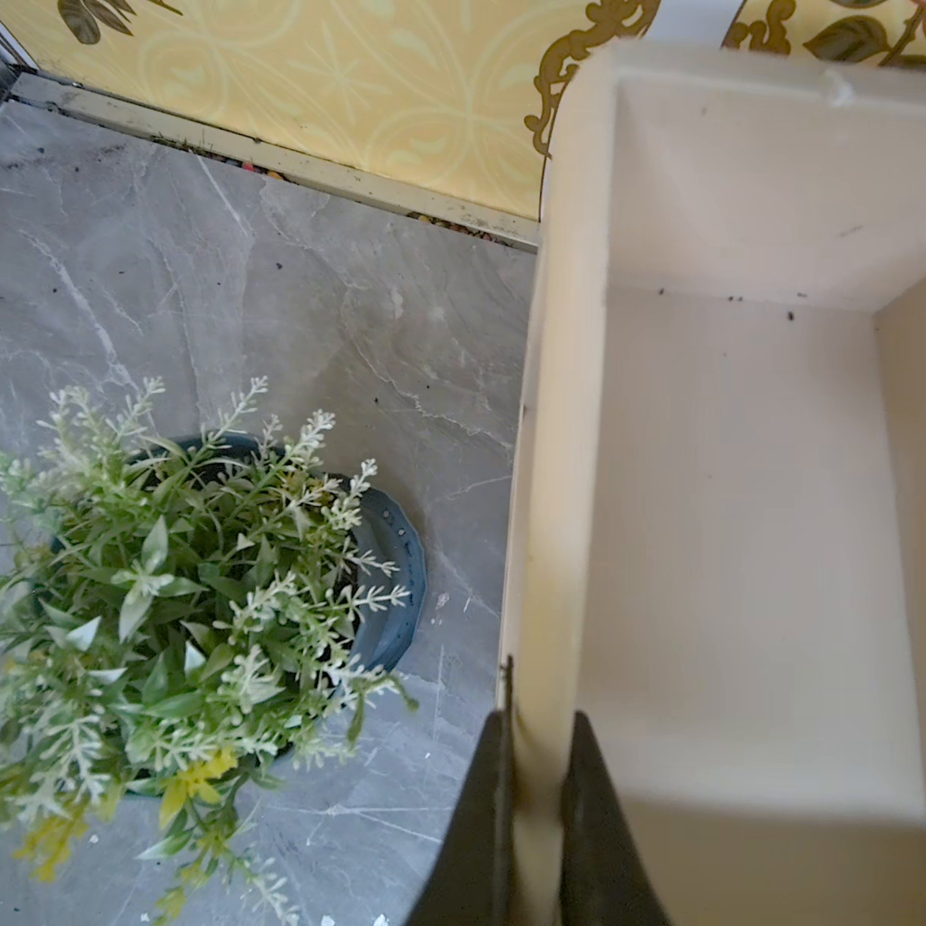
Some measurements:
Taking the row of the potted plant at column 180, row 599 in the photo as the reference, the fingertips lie below it.
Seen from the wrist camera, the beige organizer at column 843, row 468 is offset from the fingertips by 9.9 centimeters right.
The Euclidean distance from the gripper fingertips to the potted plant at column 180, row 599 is 14.3 centimeters.
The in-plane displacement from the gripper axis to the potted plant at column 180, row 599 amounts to 11.8 centimeters left and 3.4 centimeters down.
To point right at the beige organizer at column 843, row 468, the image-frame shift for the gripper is up.
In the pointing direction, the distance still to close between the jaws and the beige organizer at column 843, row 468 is 8.0 centimeters.
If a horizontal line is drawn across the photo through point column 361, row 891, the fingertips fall above it.
